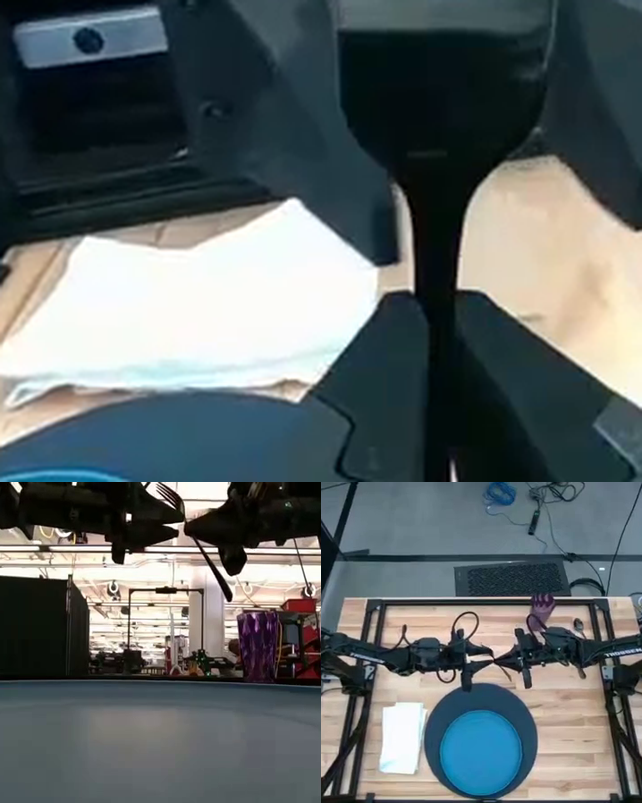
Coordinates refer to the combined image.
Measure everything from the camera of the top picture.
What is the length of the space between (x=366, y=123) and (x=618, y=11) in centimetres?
5.1

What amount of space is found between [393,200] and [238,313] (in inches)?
16.24

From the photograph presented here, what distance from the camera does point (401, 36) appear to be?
0.094 meters

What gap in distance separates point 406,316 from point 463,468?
18 millimetres

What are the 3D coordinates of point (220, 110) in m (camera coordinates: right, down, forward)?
(-0.020, -0.026, 0.159)

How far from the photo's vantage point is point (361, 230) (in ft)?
0.363

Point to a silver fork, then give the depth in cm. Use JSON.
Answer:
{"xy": [438, 26], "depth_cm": 9.3}

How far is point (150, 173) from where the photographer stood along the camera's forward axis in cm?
68.6

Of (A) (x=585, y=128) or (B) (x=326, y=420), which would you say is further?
(A) (x=585, y=128)

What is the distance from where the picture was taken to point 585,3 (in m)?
0.123

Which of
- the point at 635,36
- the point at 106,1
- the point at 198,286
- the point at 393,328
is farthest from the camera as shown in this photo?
the point at 198,286

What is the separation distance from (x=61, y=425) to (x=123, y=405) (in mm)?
37

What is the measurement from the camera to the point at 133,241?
633 millimetres

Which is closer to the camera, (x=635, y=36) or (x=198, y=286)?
(x=635, y=36)

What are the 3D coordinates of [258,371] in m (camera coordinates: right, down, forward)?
(-0.035, 0.072, 0.462)

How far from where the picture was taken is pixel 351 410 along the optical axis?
0.071 meters

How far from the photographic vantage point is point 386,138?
0.330 ft

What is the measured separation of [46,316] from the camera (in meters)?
0.563
